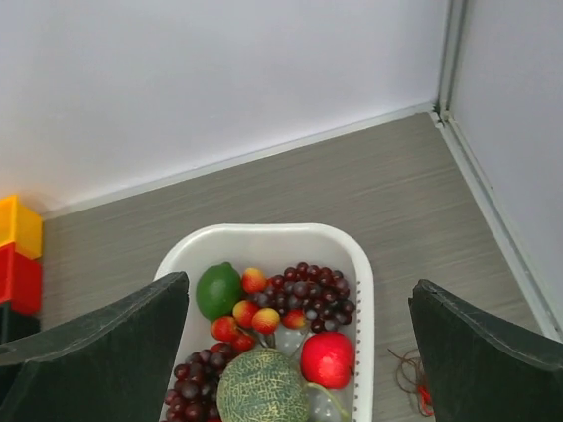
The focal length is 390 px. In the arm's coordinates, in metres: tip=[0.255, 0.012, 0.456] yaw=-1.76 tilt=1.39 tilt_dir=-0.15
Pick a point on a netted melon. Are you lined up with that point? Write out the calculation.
Netted melon: pixel (261, 396)
Where the gripper would land if lowered vertically: (360, 394)
Gap right in the picture ≈ -0.115 m
Gap up in the picture ≈ 0.003 m
Picture right, in the arm's axes = (cos(yaw), sin(yaw)) = (cos(-1.76), sin(-1.76)) = (-0.188, -0.982)
Picture up, in the arm's axes = (-sin(yaw), cos(yaw)) = (0.982, -0.188)
Move = gap right × picture right + gap up × picture up = -0.115 × (-0.188, -0.982) + 0.003 × (0.982, -0.188) = (0.025, 0.112) m
New position = tip + move = (0.255, 0.012) + (0.025, 0.112) = (0.280, 0.124) m
Length of the move = √(0.025² + 0.112²) = 0.115 m
Lined up (within 0.02 m)? 0.115 ≥ 0.02, so no
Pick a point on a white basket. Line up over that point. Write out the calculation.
White basket: pixel (268, 247)
Where the gripper would land if lowered vertically: (360, 394)
Gap right in the picture ≈ -0.121 m
Gap up in the picture ≈ 0.205 m
Picture right, in the arm's axes = (cos(yaw), sin(yaw)) = (cos(-1.76), sin(-1.76)) = (-0.188, -0.982)
Picture up, in the arm's axes = (-sin(yaw), cos(yaw)) = (0.982, -0.188)
Move = gap right × picture right + gap up × picture up = -0.121 × (-0.188, -0.982) + 0.205 × (0.982, -0.188) = (0.224, 0.080) m
New position = tip + move = (0.255, 0.012) + (0.224, 0.080) = (0.479, 0.092) m
Length of the move = √(0.224² + 0.080²) = 0.238 m
Lined up before the move (within 0.02 m)? 0.238 ≥ 0.02, so no
